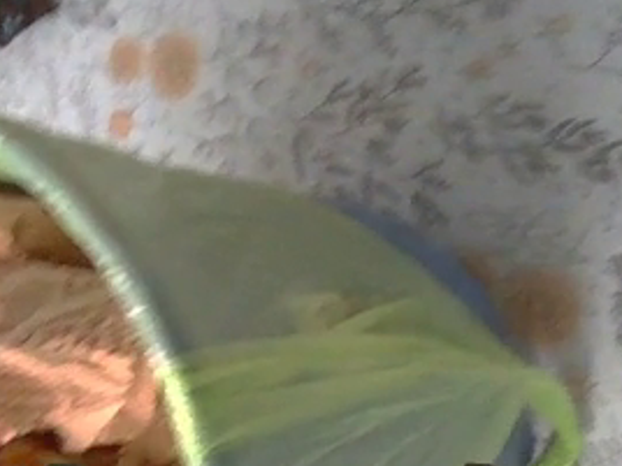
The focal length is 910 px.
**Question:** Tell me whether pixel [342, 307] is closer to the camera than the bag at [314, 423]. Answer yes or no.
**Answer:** no

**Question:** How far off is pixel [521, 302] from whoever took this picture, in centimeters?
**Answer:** 43.4 centimeters from the camera.

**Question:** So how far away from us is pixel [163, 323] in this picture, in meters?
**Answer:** About 0.200 meters.

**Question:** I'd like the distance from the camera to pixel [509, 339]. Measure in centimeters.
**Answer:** 43.5 centimeters from the camera.

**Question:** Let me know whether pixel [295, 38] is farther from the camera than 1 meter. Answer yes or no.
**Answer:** no

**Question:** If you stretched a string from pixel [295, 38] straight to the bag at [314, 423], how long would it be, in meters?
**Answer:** The distance is about 0.317 meters.

